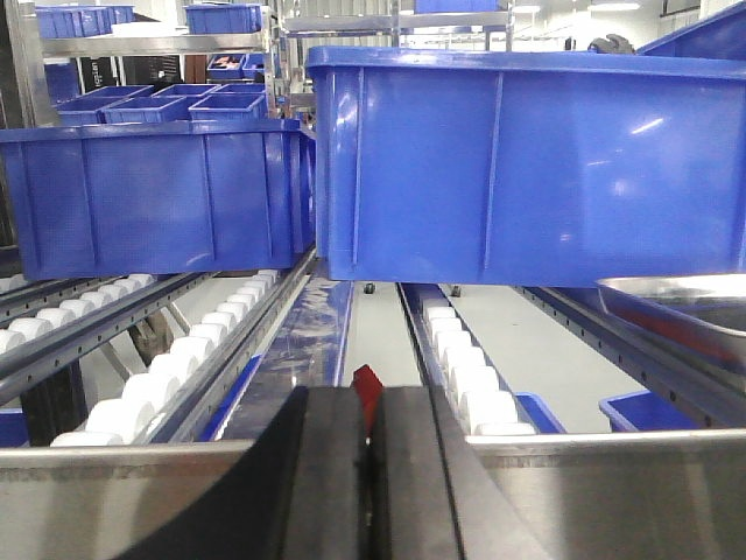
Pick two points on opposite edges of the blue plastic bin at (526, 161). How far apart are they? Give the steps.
True size ≈ 17.6 cm
Edges: (523, 284), (529, 54)
Size in the image = sqrt((529 - 523)^2 + (284 - 54)^2) = 230 px
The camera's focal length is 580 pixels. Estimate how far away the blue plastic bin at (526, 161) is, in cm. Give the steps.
Distance from the camera = focal length * true size / size in the image = 580 * 17.6 / 230 = 44.4 cm
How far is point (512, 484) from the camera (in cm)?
18.5
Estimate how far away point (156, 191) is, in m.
0.667
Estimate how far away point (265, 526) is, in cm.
6.8
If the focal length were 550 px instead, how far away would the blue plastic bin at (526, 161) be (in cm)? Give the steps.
Distance from the camera = focal length * true size / size in the image = 550 * 17.6 / 230 = 42.1 cm
